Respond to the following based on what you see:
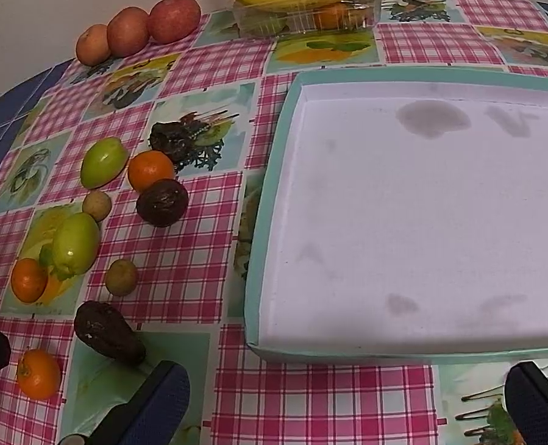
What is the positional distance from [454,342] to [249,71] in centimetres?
31.9

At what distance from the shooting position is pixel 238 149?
308 mm

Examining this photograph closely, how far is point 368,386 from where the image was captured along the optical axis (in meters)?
0.18

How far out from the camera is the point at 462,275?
0.20 metres

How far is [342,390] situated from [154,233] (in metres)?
0.18

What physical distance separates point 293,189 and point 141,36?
411 mm

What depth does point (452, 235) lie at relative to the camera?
0.21 metres

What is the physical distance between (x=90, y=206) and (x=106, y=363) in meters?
0.13

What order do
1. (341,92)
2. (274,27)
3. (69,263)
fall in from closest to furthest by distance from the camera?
(69,263) < (341,92) < (274,27)

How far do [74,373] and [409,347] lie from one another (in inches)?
8.80

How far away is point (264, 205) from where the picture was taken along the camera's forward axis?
0.23 metres

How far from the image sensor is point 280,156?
24.9cm

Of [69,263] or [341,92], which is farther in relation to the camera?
[341,92]

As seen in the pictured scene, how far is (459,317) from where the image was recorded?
183 mm

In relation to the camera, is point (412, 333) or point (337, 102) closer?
point (412, 333)

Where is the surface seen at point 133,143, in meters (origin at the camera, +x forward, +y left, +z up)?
(0.357, 0.145, 0.081)

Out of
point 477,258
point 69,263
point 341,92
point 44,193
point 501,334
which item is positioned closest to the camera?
point 501,334

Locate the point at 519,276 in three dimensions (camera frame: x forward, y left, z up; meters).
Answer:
(0.185, -0.144, -0.030)

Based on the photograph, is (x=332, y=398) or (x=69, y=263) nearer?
(x=332, y=398)

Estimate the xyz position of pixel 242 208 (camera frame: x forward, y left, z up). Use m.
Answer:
(0.269, 0.023, 0.010)

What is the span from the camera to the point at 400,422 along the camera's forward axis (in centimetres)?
16.1

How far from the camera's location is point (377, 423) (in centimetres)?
16.3

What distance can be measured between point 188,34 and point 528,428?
0.57 meters
